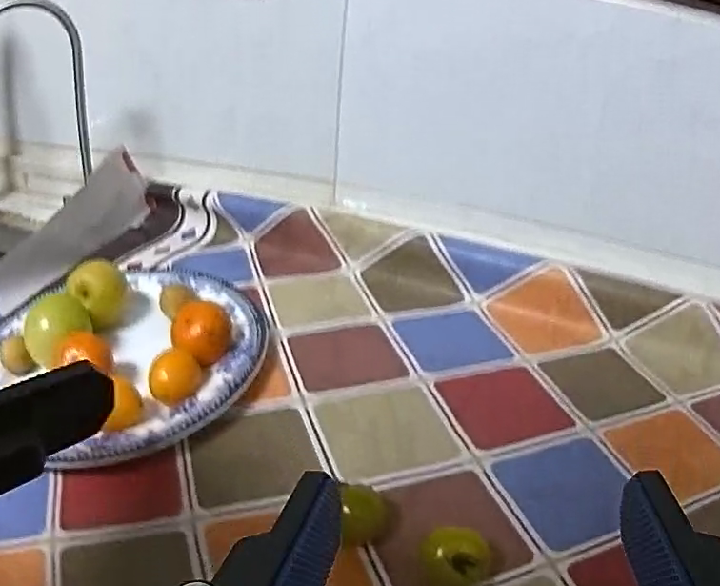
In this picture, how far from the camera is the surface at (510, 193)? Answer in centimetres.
44.4 cm

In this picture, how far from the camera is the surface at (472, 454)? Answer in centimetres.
30.8 cm

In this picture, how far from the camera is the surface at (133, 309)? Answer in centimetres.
42.8 cm

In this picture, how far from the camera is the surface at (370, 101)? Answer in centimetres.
46.0 cm

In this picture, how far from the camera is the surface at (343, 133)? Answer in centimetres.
48.4 cm

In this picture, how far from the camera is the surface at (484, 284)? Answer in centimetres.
44.3 cm

